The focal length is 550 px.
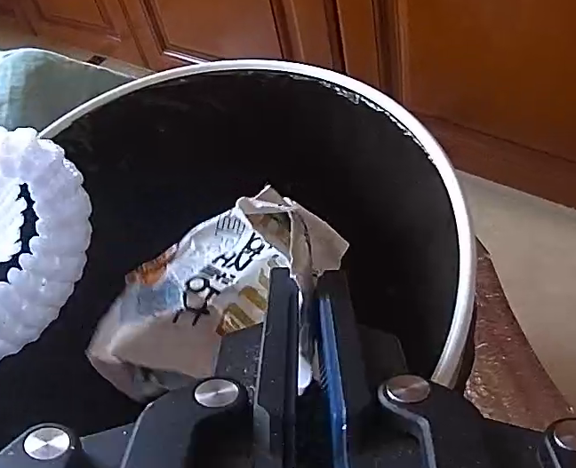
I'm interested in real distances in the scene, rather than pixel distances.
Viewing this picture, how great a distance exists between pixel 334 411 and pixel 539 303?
0.62 m

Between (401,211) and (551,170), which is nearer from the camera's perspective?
(401,211)

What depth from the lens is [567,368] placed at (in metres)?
0.58

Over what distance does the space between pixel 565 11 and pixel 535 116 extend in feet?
0.48

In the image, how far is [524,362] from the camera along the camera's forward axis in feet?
1.37

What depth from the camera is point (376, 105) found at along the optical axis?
19.7cm

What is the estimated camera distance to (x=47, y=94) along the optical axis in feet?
1.06

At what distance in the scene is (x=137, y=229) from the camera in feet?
0.84

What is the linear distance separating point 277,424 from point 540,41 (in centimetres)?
53.3

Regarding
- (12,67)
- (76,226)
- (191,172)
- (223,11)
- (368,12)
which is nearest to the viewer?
(76,226)

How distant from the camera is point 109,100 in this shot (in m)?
0.23

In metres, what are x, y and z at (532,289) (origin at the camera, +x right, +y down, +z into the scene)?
(0.302, 0.077, 0.635)

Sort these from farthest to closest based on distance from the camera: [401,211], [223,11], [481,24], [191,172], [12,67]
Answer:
[223,11]
[481,24]
[12,67]
[191,172]
[401,211]

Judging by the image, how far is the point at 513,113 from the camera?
23.19 inches

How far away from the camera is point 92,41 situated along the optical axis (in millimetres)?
1017

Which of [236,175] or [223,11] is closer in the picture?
[236,175]

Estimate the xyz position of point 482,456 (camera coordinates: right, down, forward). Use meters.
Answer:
(0.027, 0.032, 0.069)

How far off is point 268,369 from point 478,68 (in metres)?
0.56

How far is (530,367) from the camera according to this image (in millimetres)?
416

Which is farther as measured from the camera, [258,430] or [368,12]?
[368,12]

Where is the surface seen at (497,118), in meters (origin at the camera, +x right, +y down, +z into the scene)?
(0.250, -0.132, 0.608)

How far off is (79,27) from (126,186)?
0.92m

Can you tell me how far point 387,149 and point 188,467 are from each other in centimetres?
15.6
